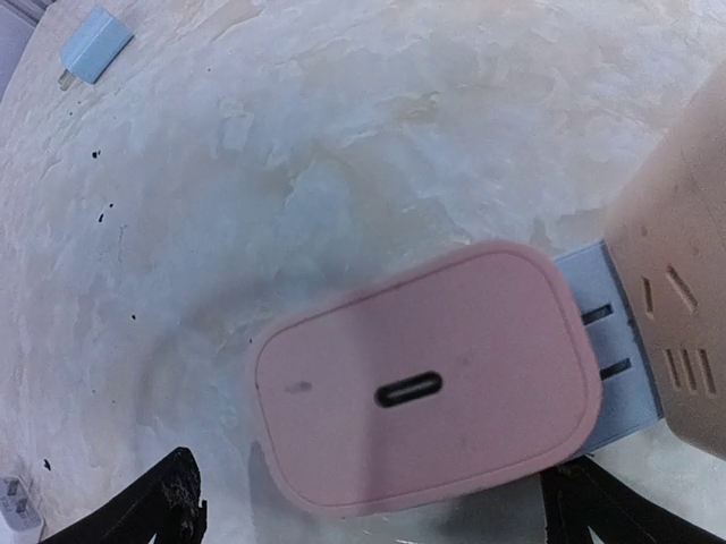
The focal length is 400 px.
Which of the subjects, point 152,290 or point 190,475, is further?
point 152,290

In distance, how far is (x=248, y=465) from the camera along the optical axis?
0.400 feet

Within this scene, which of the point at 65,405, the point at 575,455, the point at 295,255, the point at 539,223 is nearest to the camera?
the point at 575,455

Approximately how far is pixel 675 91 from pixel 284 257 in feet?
0.499

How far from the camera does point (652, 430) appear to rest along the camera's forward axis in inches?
3.50

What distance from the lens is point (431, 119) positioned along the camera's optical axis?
0.411 ft

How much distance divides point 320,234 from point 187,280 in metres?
0.056

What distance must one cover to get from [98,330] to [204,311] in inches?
2.63

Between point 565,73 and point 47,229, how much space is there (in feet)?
0.878

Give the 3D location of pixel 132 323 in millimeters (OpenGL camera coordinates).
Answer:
(-97, -21, -147)

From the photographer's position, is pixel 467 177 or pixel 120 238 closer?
pixel 467 177

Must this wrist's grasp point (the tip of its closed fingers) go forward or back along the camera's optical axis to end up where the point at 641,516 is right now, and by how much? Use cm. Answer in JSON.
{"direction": "back", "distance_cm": 4.1}

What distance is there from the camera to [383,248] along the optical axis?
0.122m

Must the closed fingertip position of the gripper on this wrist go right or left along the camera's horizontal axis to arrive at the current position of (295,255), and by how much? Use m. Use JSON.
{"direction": "left", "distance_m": 0.024}

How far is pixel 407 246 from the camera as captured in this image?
12.0 cm

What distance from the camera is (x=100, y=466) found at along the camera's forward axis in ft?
0.466

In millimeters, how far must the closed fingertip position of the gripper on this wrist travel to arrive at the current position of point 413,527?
31

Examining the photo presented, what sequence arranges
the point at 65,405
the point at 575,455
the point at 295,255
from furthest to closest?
the point at 65,405 > the point at 295,255 > the point at 575,455

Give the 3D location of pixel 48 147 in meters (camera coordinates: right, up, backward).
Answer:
(-0.213, 0.084, -0.202)

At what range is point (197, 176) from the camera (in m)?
0.150

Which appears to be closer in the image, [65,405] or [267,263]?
[267,263]

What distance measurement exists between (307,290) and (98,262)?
0.114m

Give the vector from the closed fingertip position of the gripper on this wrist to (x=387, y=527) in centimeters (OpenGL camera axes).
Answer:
(0.6, -2.7, -1.1)

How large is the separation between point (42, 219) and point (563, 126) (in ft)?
0.885

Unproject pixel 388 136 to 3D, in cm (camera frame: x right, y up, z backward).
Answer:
(0.8, 4.5, -12.8)

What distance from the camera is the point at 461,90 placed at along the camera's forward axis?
124 mm

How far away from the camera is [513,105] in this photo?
0.118m
